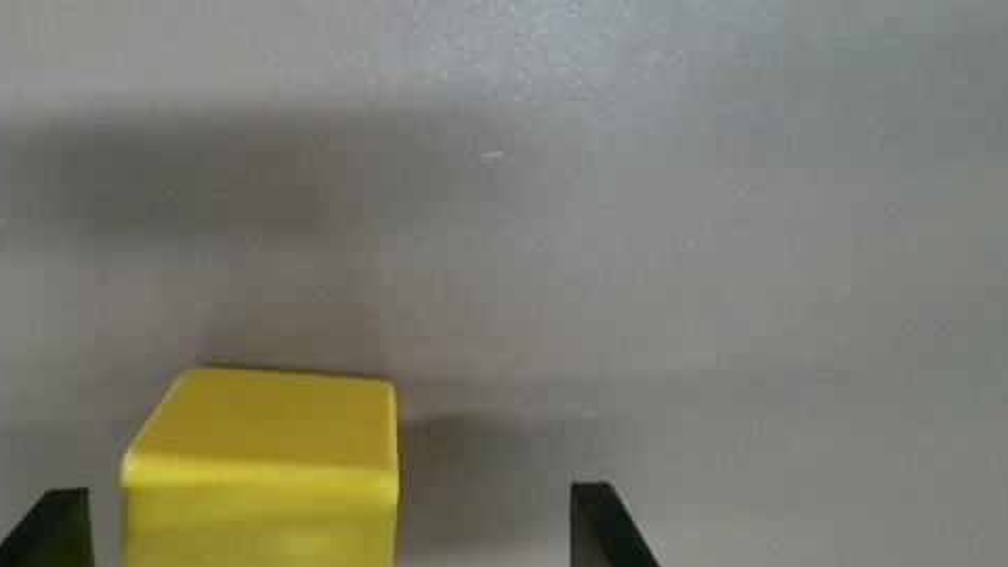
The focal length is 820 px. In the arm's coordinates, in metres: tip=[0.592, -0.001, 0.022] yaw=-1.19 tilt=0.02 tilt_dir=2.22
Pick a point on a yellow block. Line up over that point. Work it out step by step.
Yellow block: pixel (261, 473)
Going straight down, the gripper lands at: (331, 500)
Offset right in the image ≈ -0.010 m
Offset up in the image ≈ 0.019 m
Image right, in the arm's axes = (cos(yaw), sin(yaw)) = (cos(-1.19), sin(-1.19)) = (0.372, -0.928)
Image up, in the arm's axes = (-sin(yaw), cos(yaw)) = (0.928, 0.372)
Move = offset right × image right + offset up × image up = -0.010 × (0.372, -0.928) + 0.019 × (0.928, 0.372) = (0.014, 0.016) m
Target = tip + move = (0.592, -0.001) + (0.014, 0.016) = (0.606, 0.015) m
Length of the move = √(0.014² + 0.016²) = 0.021 m
Lined up before the move (within 0.02 m)? 0.021 ≥ 0.02, so no
